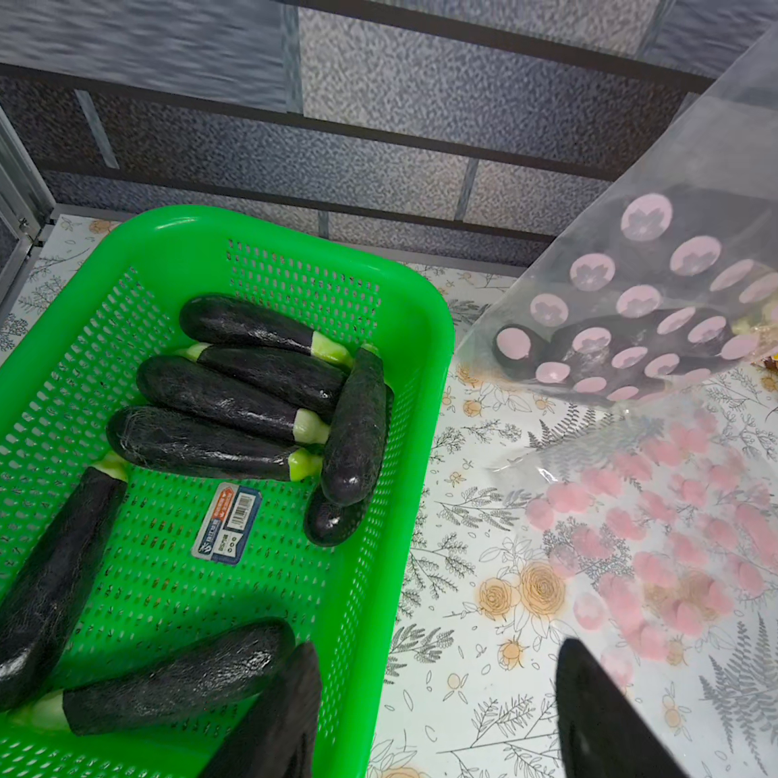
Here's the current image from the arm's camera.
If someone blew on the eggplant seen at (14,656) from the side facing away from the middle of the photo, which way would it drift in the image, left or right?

right

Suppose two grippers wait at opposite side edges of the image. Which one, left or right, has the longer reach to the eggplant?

right

